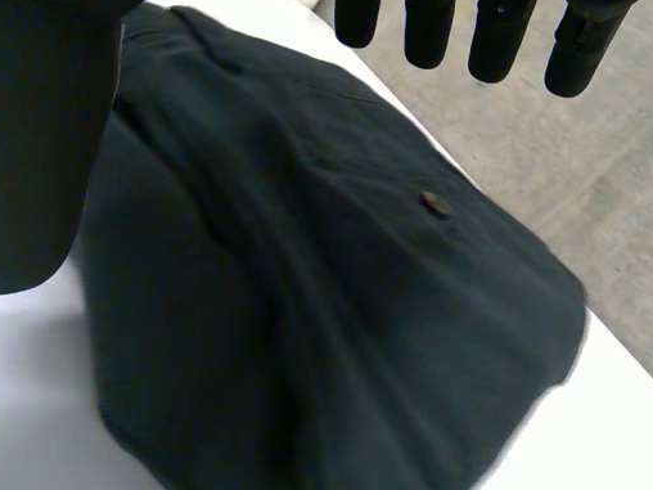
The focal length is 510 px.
Query: How far does point (x=512, y=185) lie from the point of view of this shot?
A. 2896 mm
B. 1424 mm
C. 701 mm
Result: C
Query: Point (x=536, y=217) is how far from the camera?
A. 1262 mm
B. 678 mm
Result: B
Query: Which object lies further away from the lens, point (x=645, y=261) or point (x=585, y=477)?
A. point (x=585, y=477)
B. point (x=645, y=261)
Result: B
Query: I need to know: is point (x=503, y=199) over 400 mm from the camera?
A. Yes
B. No
Result: A
